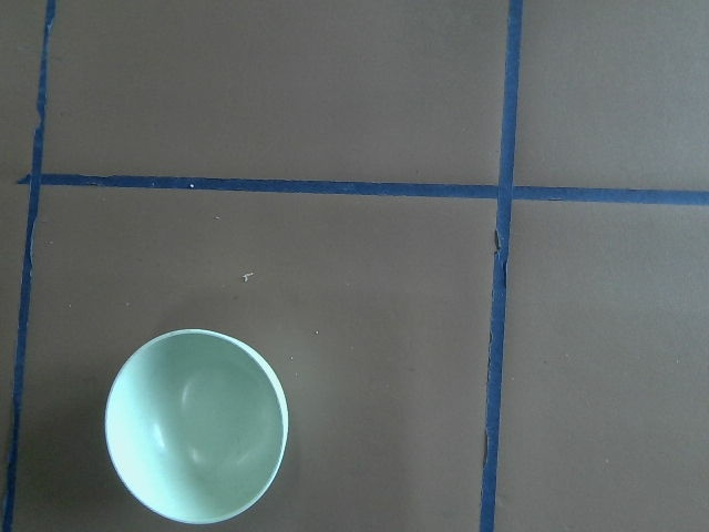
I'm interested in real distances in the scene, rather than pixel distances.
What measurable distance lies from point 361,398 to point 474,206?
0.174 metres

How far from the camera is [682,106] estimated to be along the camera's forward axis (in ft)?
1.224

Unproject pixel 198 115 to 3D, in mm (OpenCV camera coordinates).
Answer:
(-132, -125, 432)

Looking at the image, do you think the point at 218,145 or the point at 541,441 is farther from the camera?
the point at 218,145

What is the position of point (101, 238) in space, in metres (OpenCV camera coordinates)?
(-0.220, -0.022, 0.443)

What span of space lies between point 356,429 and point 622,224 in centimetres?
25.4

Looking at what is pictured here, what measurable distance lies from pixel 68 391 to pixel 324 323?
0.772 ft

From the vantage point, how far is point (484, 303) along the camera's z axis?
391 mm

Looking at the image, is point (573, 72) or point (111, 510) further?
point (111, 510)

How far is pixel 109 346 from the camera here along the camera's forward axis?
43.9cm

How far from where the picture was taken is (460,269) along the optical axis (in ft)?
1.294

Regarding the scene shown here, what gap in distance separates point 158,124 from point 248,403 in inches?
9.72

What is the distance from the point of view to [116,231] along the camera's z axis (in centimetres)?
44.1

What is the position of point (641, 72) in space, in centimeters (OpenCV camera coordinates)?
(21.2, -14.2, 37.8)

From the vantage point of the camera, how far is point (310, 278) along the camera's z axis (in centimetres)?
41.3

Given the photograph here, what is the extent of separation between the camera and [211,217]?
0.428 meters

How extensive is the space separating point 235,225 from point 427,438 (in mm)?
229

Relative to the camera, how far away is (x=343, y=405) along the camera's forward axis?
40.6 cm

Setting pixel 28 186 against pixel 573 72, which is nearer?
pixel 573 72

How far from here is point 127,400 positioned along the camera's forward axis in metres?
0.384

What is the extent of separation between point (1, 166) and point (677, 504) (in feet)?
2.021
